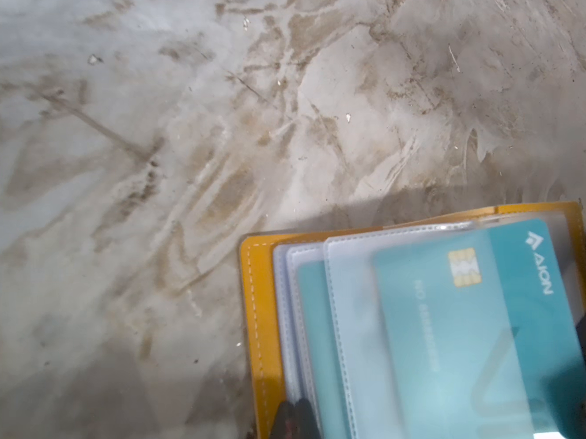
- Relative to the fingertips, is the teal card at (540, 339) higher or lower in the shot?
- Higher.
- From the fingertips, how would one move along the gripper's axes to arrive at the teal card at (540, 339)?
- Right 8 cm, up 2 cm, forward 1 cm.
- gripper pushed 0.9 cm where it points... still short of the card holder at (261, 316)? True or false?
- True.
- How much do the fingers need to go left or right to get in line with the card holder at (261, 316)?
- Left 1 cm.
